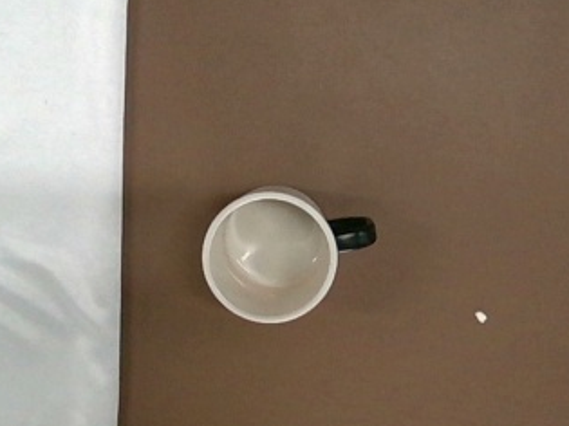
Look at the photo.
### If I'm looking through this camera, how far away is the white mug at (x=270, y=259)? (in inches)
Maybe 22.5 inches.

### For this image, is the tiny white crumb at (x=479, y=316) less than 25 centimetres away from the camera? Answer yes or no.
No

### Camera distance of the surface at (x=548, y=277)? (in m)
Around 0.564 metres.

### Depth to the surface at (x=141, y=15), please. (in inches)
It's roughly 21.8 inches from the lens.

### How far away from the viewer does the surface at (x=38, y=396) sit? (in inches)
Its depth is about 23.6 inches.

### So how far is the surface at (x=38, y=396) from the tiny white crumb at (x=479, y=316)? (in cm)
Straight line: 37.7 centimetres.

